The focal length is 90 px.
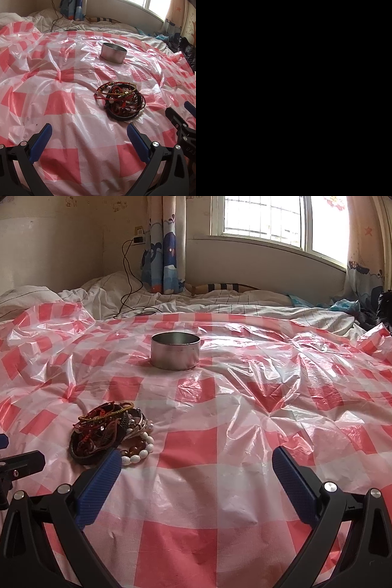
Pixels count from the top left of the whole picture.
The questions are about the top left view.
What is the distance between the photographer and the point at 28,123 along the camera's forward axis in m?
0.121

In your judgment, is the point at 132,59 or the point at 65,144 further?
the point at 132,59

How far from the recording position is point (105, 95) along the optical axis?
195 millimetres

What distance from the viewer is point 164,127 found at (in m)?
0.160

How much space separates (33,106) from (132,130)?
16.8 centimetres

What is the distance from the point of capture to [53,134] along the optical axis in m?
0.114

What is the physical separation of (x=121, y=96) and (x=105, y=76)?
0.095m

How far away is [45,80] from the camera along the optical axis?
0.194 meters

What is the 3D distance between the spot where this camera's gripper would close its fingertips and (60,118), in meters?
0.045

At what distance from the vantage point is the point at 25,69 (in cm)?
20.9

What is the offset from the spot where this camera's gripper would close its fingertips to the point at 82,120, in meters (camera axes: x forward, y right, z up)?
(0.009, -0.010, 0.001)

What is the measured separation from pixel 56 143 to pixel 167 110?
0.184 meters

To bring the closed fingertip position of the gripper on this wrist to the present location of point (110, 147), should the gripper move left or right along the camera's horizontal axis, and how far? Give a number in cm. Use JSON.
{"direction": "right", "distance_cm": 3.1}

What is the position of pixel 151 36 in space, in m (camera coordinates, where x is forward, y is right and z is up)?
(0.961, 0.799, 0.878)

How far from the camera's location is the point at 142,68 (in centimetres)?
31.2

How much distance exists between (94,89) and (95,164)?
0.153 meters

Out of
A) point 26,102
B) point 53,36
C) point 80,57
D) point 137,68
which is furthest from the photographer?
point 53,36

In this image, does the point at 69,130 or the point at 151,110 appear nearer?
the point at 69,130

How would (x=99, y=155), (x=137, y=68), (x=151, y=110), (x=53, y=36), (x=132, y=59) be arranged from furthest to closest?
(x=53, y=36), (x=132, y=59), (x=137, y=68), (x=151, y=110), (x=99, y=155)

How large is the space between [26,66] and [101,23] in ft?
2.903

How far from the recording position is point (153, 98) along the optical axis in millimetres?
218

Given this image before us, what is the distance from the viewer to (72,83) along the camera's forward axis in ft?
0.681

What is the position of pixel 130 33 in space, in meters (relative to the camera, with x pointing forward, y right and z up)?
(0.661, 0.315, 0.581)

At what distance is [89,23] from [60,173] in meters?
1.055

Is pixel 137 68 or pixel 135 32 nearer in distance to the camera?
pixel 137 68

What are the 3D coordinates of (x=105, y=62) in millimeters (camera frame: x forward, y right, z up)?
(293, 27, 119)

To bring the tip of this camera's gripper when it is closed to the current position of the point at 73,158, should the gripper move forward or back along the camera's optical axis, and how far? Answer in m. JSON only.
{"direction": "back", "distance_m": 0.030}
